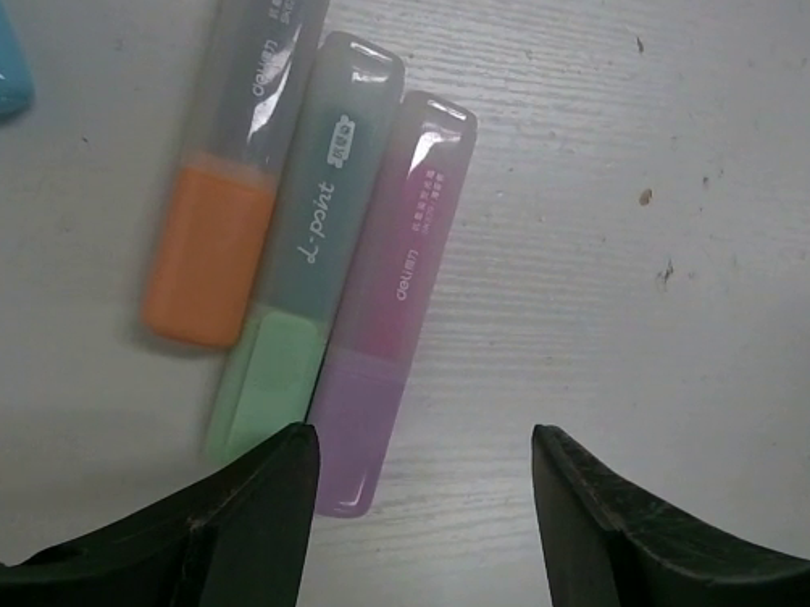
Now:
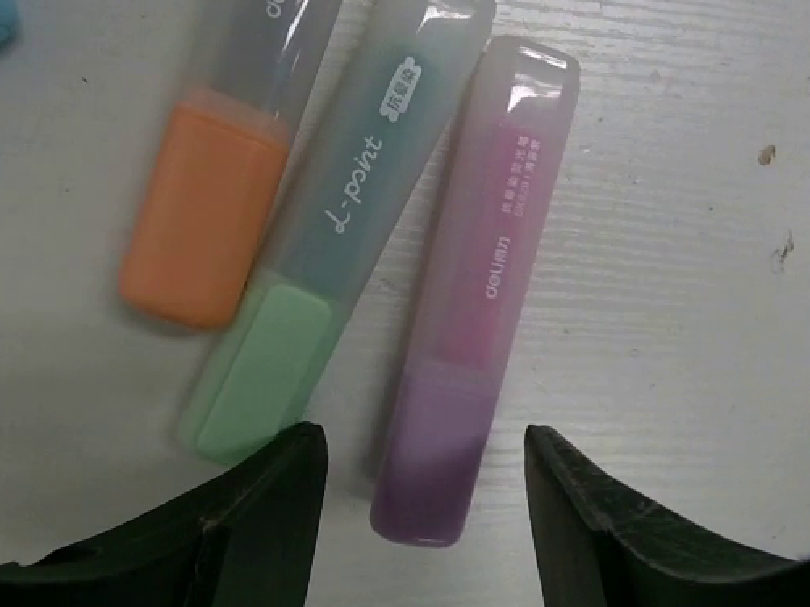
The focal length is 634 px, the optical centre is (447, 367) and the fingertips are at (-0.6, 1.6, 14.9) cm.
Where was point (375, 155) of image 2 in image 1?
[329, 197]
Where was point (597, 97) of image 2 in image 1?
[507, 152]
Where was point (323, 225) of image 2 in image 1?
[297, 258]
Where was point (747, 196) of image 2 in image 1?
[632, 230]
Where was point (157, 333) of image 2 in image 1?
[171, 356]
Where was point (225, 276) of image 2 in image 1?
[230, 306]
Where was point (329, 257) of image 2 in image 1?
[306, 284]
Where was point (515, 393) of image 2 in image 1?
[453, 397]
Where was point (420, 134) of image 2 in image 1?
[360, 177]
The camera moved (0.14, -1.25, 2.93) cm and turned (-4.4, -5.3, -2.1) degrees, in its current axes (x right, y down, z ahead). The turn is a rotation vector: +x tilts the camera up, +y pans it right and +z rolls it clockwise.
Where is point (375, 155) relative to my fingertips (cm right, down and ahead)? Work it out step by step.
Same point in image 1: (329, 197)
Lens distortion: small
Without the rotation = (329, 197) rotated by (4.4, 5.3, 2.1) degrees = (394, 143)
Parallax in x = 394 − 375 = 19 px
Pixels from centre = 394 − 447 = -53 px
Depth = (focal length × move right − pixels from centre × move ahead) ÷ parallax = (634 × 0.14 − (-53) × 2.93) ÷ 19 = (88.76 − (-155.29)) ÷ 19 = 244.05 ÷ 19 = 12.8 cm
Right of the camera = (x − centre x) × depth ÷ focal length = (375 − 447) × 12.8 ÷ 634 = -1.5 cm
Down from the camera = (y − centre y) × depth ÷ focal length = (155 − 367) × 12.8 ÷ 634 = -4.3 cm
From the fingertips = (right, down, depth) − fingertips = (-1.5, -4.3, 12.8) − (-0.6, 1.6, 14.9) = (-0.9, -5.9, -2.1) cm
If I closed now, would that point be between the fingertips? no
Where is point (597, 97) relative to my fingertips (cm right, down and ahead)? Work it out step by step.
Same point in image 1: (507, 152)
Lens distortion: small, but the point shifts too little to triangulate reliably
Depth ≈ 15.3 cm
Right of the camera = (x − centre x) × depth ÷ focal length = (597 − 447) × 15.3 ÷ 634 = 3.6 cm
Down from the camera = (y − centre y) × depth ÷ focal length = (97 − 367) × 15.3 ÷ 634 = -6.5 cm
From the fingertips = (right, down, depth) − fingertips = (3.6, -6.5, 15.3) − (-0.6, 1.6, 14.9) = (4.2, -8.1, 0.4) cm
If I closed now, would that point be between the fingertips? no
